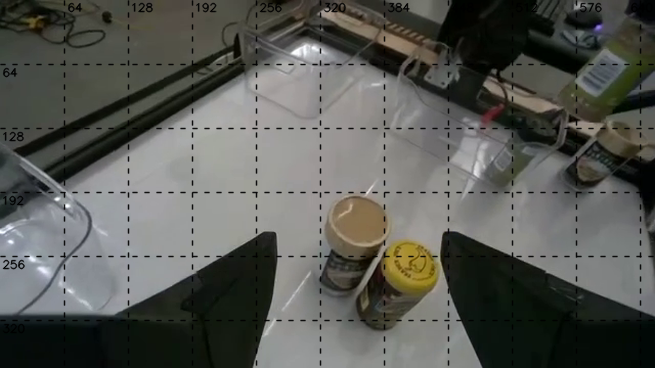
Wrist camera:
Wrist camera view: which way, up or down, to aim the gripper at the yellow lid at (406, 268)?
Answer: Looks like down.
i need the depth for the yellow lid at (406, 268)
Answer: Estimated at 278 mm.
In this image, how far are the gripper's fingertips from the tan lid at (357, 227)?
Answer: 187 mm, roughly.
